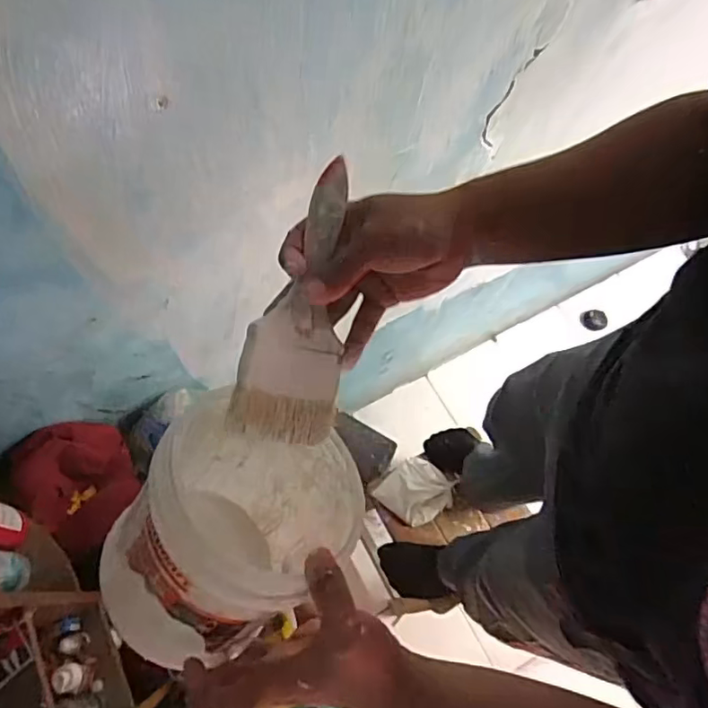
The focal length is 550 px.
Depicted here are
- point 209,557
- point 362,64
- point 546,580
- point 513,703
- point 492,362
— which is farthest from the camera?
point 492,362

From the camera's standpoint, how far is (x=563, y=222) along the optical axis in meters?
0.400

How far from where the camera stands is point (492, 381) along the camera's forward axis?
1.901m

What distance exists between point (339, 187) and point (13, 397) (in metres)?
0.566

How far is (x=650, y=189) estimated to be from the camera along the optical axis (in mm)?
398

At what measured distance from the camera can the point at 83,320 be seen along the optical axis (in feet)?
2.034

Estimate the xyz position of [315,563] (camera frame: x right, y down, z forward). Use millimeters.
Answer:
(-23, 119, 327)

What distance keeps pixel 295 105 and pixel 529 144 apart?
17.54 inches

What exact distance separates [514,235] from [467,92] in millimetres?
339

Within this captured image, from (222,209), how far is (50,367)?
31.3 cm

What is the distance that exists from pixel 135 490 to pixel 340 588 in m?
0.691

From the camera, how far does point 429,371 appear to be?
188.7 centimetres

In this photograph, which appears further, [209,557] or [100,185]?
[100,185]

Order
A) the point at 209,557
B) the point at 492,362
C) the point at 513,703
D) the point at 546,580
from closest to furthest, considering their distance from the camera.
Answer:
the point at 209,557 < the point at 513,703 < the point at 546,580 < the point at 492,362

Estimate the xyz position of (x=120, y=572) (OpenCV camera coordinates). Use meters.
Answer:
(-0.174, 0.162, 0.411)

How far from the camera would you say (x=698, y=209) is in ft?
1.325

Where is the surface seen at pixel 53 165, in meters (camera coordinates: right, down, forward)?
(-0.246, -0.154, 0.423)

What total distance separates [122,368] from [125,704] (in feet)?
1.334

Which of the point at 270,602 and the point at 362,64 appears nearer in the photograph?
the point at 270,602

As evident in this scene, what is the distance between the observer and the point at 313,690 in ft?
1.158

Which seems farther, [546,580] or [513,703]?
[546,580]

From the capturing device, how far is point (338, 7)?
1.478 feet

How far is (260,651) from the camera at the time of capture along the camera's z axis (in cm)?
41.8
